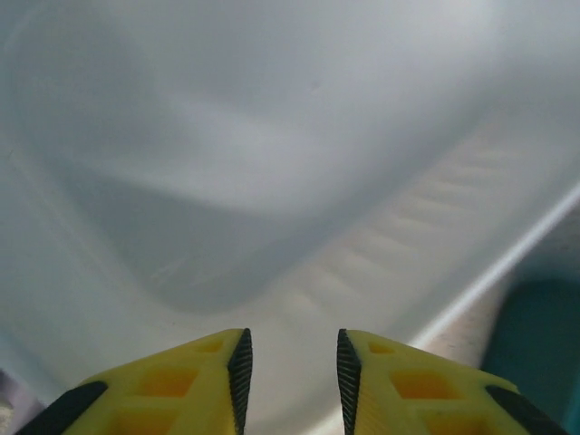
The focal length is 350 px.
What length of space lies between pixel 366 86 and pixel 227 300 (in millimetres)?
118

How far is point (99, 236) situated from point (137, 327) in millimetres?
38

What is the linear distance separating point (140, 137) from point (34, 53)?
0.04 meters

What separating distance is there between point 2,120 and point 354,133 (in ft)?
0.45

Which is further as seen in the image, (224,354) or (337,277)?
(337,277)

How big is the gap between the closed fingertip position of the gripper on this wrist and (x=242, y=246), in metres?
0.07

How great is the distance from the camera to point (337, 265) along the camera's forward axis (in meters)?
0.17

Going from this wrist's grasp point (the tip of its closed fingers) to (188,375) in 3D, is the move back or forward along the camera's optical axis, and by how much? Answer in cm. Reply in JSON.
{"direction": "back", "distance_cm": 2.5}

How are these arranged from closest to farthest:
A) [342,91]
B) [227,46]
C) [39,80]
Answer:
[39,80], [227,46], [342,91]

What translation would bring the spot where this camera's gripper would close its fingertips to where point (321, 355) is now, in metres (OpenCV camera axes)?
(0.014, 0.034, 0.081)

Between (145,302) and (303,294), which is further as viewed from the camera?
(303,294)

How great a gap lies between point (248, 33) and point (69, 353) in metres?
0.14

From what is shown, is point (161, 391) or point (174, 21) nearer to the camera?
point (161, 391)

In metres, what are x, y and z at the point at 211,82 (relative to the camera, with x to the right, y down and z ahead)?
(-0.031, -0.053, 0.139)

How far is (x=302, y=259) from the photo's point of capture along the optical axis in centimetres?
16.3

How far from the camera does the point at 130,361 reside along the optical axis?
0.14m

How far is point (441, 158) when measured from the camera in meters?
0.19

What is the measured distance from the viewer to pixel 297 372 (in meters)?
0.17

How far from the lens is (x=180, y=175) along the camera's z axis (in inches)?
5.43

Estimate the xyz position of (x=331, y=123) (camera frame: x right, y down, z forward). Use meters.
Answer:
(0.019, -0.043, 0.163)

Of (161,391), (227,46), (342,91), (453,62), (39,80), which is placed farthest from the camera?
(453,62)

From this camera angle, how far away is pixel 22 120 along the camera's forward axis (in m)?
0.12

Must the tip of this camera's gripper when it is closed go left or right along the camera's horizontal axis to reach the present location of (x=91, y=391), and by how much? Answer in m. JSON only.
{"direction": "left", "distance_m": 0.035}

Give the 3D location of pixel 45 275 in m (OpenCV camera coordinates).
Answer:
(-0.087, 0.021, 0.124)

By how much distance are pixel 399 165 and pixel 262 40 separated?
90mm

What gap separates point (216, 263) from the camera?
14.6 cm

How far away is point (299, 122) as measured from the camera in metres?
0.16
